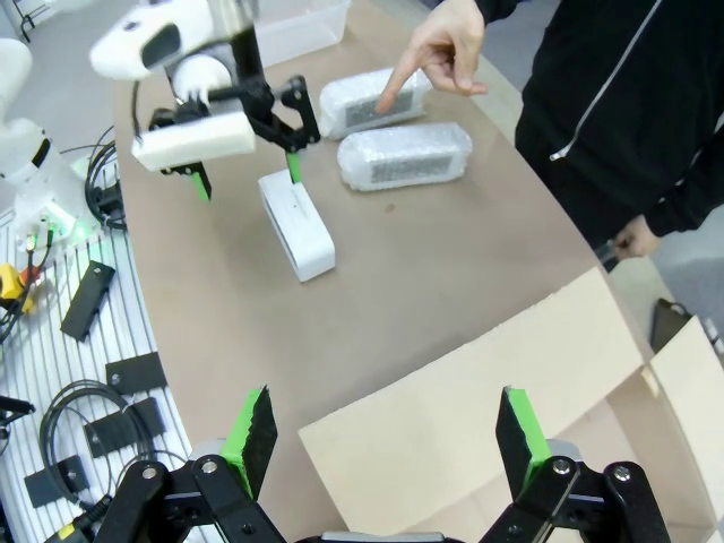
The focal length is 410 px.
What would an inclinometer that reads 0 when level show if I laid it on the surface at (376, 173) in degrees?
90 degrees
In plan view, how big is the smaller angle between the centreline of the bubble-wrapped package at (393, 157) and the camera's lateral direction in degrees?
10 degrees
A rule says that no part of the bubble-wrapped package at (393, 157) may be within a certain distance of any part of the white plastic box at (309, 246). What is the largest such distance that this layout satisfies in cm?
6 cm
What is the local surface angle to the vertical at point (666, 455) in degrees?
3 degrees
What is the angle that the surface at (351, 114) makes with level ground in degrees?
87 degrees
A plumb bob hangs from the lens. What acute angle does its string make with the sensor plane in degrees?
66 degrees
